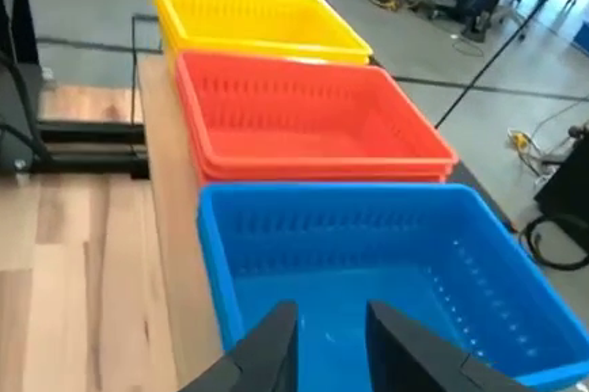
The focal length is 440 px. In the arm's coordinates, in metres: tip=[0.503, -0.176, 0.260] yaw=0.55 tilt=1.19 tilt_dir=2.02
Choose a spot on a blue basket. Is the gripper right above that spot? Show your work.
Blue basket: pixel (330, 246)
Spot straight below the gripper: below the picture
Gap right in the picture ~ 0.029 m
Gap up in the picture ~ 0.111 m
Picture right, in the arm's axes = (cos(yaw), sin(yaw)) = (cos(0.55), sin(0.55)) = (0.853, 0.523)
Picture up, in the arm's axes = (-sin(yaw), cos(yaw)) = (-0.523, 0.853)
Move = gap right * picture right + gap up * picture up = 0.029 * (0.853, 0.523) + 0.111 * (-0.523, 0.853) = (-0.033, 0.110) m
New position = tip + move = (0.503, -0.176) + (-0.033, 0.110) = (0.470, -0.066) m
Length of the move = sqrt((-0.033)**2 + 0.110**2) = 0.115 m
Lined up (within 0.02 m)? 0.115 >= 0.02, so no
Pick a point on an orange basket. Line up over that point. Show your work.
Orange basket: pixel (293, 121)
Spot straight below the gripper: below the picture
Gap right in the picture ~ 0.008 m
Gap up in the picture ~ 0.238 m
Picture right, in the arm's axes = (cos(yaw), sin(yaw)) = (cos(0.55), sin(0.55)) = (0.853, 0.523)
Picture up, in the arm's axes = (-sin(yaw), cos(yaw)) = (-0.523, 0.853)
Move = gap right * picture right + gap up * picture up = 0.008 * (0.853, 0.523) + 0.238 * (-0.523, 0.853) = (-0.118, 0.207) m
New position = tip + move = (0.503, -0.176) + (-0.118, 0.207) = (0.385, 0.031) m
Length of the move = sqrt((-0.118)**2 + 0.207**2) = 0.238 m
Lined up before the move (within 0.02 m)? 0.238 >= 0.02, so no
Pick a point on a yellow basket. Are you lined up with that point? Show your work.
Yellow basket: pixel (288, 26)
Spot straight below the gripper: below the picture
Gap right in the picture ~ -0.004 m
Gap up in the picture ~ 0.372 m
Picture right, in the arm's axes = (cos(yaw), sin(yaw)) = (cos(0.55), sin(0.55)) = (0.853, 0.523)
Picture up, in the arm's axes = (-sin(yaw), cos(yaw)) = (-0.523, 0.853)
Move = gap right * picture right + gap up * picture up = -0.004 * (0.853, 0.523) + 0.372 * (-0.523, 0.853) = (-0.198, 0.315) m
New position = tip + move = (0.503, -0.176) + (-0.198, 0.315) = (0.305, 0.139) m
Length of the move = sqrt((-0.198)**2 + 0.315**2) = 0.372 m
Lined up (within 0.02 m)? 0.372 >= 0.02, so no
